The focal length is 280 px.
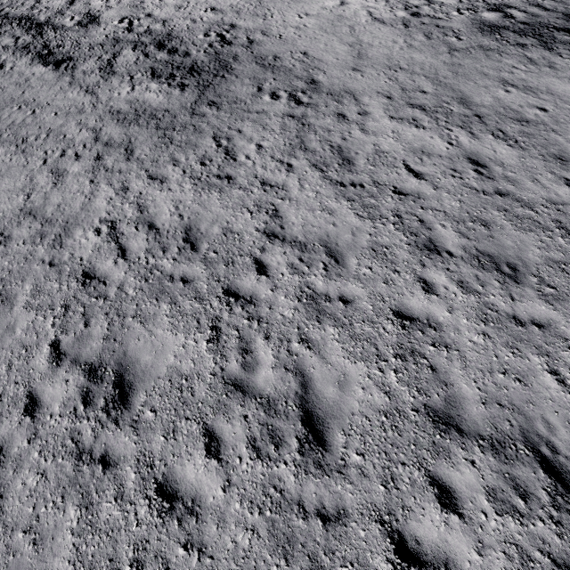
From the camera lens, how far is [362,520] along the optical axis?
183 inches

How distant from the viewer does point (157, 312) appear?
23.1ft

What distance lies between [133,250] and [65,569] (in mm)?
6683

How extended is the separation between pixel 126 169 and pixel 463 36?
16790 millimetres

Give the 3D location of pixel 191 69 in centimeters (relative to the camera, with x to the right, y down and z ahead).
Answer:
(-467, -1080, 1430)

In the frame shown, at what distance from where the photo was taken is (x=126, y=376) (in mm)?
6250

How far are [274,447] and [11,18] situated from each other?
1364 inches

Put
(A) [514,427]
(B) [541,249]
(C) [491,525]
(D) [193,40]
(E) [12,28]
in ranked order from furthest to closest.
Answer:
(E) [12,28], (D) [193,40], (B) [541,249], (A) [514,427], (C) [491,525]

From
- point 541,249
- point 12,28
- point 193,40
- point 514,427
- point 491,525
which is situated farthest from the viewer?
point 12,28

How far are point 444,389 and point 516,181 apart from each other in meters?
6.94

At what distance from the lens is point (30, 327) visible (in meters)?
7.10

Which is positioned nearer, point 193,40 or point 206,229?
point 206,229

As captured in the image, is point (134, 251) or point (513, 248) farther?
point (134, 251)

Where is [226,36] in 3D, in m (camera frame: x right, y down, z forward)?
(-3.33, -14.16, 16.27)

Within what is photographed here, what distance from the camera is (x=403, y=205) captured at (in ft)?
27.2

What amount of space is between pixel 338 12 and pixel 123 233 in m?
18.7

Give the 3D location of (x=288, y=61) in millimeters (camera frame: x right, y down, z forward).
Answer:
(153, -10985, 13977)

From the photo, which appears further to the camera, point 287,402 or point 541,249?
point 541,249

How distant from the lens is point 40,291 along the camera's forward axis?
25.1 feet

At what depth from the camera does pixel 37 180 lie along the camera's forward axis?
10359 mm

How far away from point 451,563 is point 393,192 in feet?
27.0

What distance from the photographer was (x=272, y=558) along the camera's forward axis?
4.50 m

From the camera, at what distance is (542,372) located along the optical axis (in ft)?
18.5
